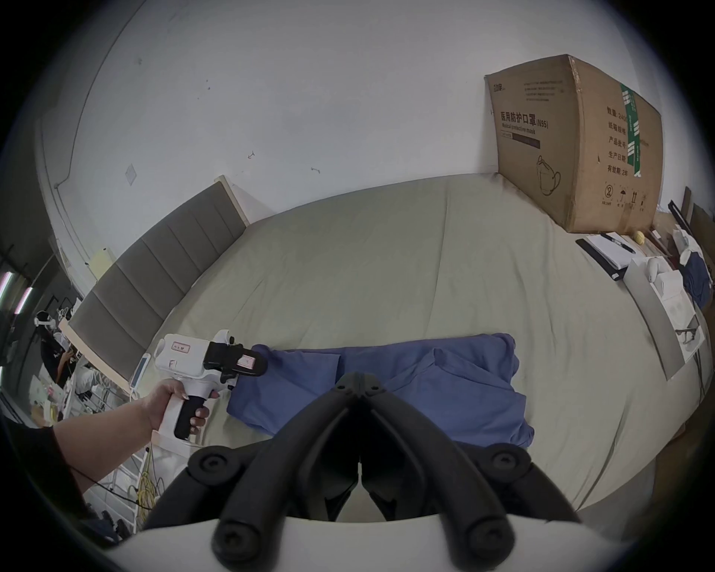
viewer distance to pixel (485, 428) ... 7.5 inches.
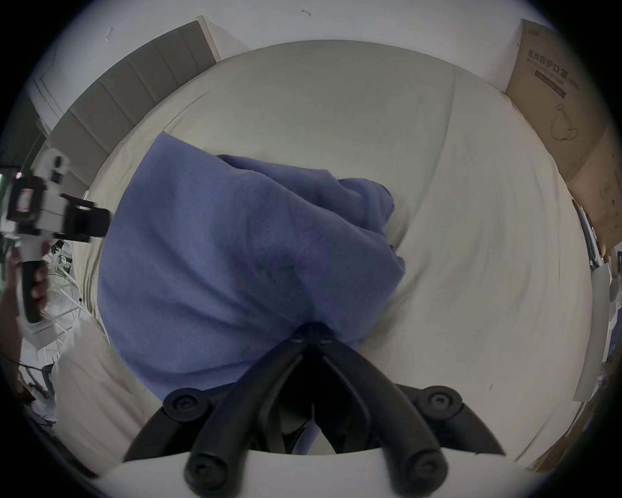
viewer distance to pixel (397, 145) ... 5.5 inches.
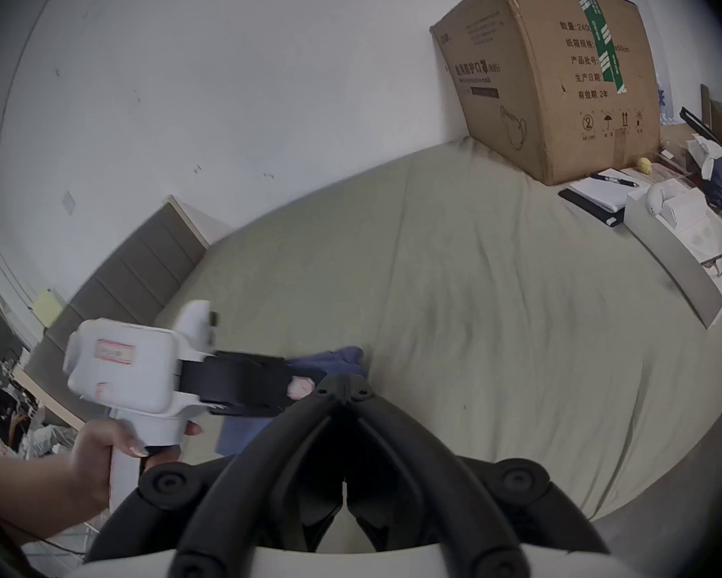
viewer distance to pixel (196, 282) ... 36.7 inches.
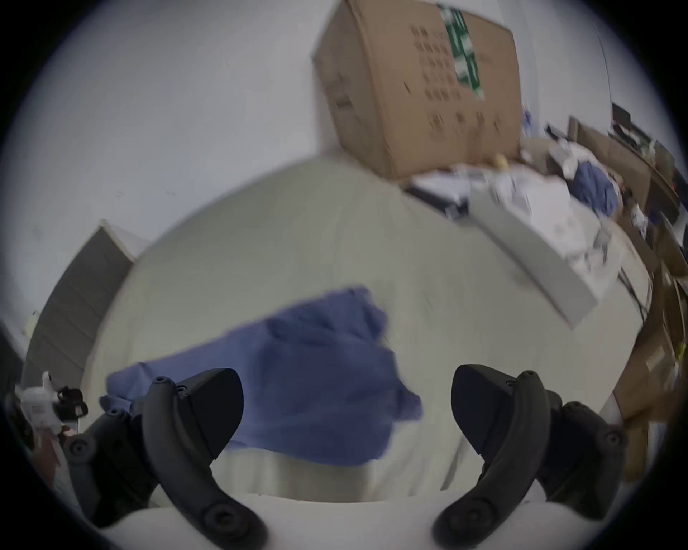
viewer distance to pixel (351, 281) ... 11.7 inches.
